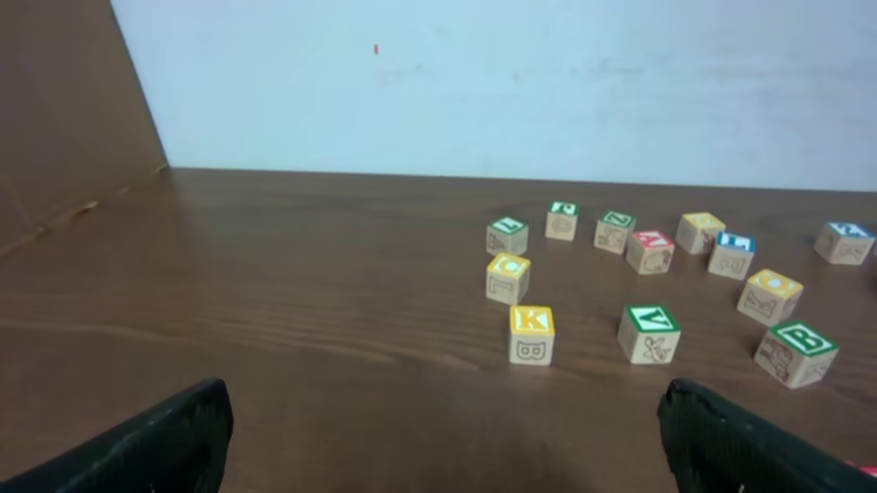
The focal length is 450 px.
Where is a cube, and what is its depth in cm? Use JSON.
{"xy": [796, 354], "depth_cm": 28.8}
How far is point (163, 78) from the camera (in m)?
0.621
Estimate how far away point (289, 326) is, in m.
0.364
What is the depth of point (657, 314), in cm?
32.1
